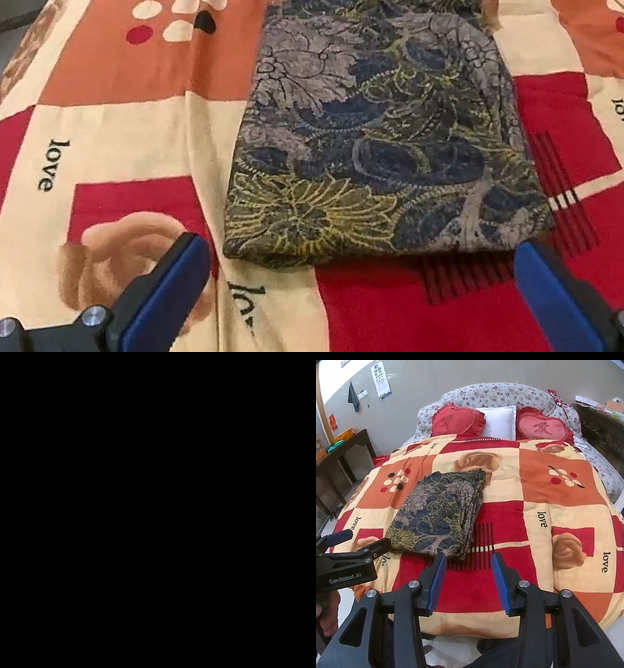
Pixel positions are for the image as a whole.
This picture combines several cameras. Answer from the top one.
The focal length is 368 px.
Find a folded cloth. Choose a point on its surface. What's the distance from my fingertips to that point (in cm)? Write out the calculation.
Where the fingertips would meet: pixel (360, 228), depth ≈ 13.1 cm
Folded cloth: pixel (382, 123), depth ≈ 26.4 cm
Ahead = object depth − fingertip depth = 26.4 − 13.1 = 13.3 cm
Right of the fingertips ≈ 1.6 cm
Down from the fingertips ≈ -4.0 cm
Total distance = √(ahead² + right² + down²) = √(13.3² + 1.6² + (-4.0)²) = 14.0 cm
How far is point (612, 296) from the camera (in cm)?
20.8
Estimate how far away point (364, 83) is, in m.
0.284
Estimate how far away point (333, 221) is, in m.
0.215
